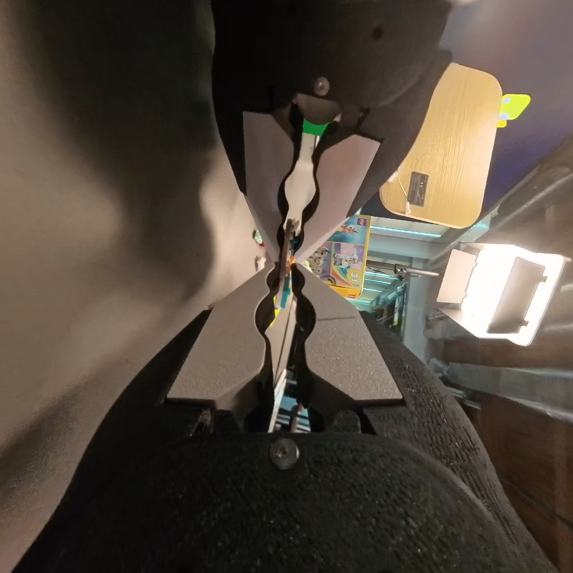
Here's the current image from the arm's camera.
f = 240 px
lens-to-surface at (103, 237) distance ... 8.3 cm
lens-to-surface at (142, 10) distance ... 8.3 cm
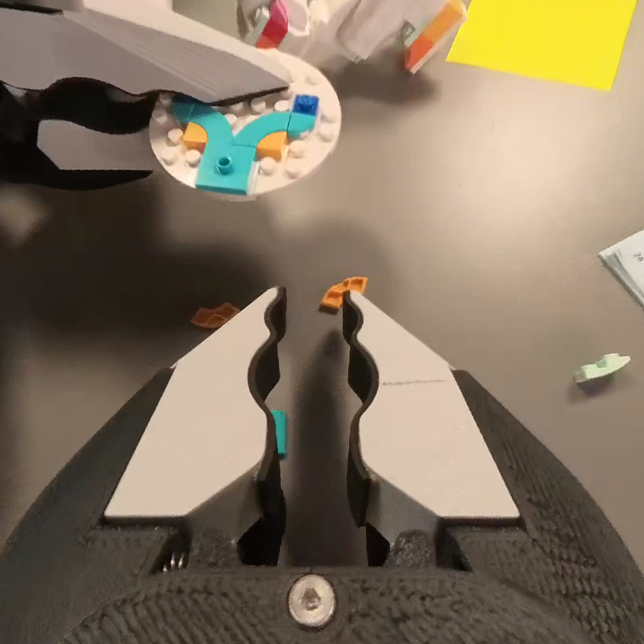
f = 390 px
lens-to-surface at (437, 464) distance ... 7.2 cm
lens-to-surface at (540, 39) distance ... 20.1 cm
